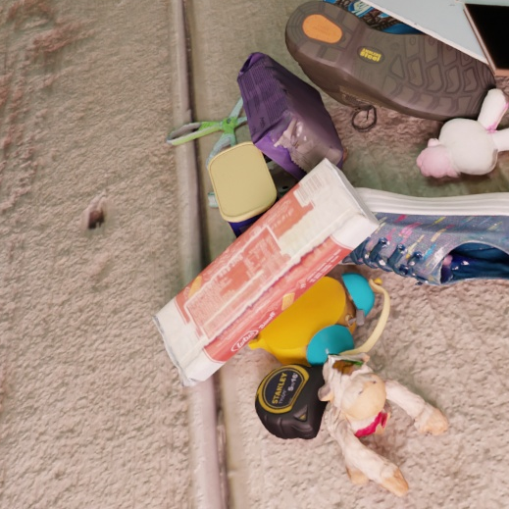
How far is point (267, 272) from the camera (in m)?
0.773
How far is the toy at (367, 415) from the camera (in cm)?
67.4
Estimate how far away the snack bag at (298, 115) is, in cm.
97.3
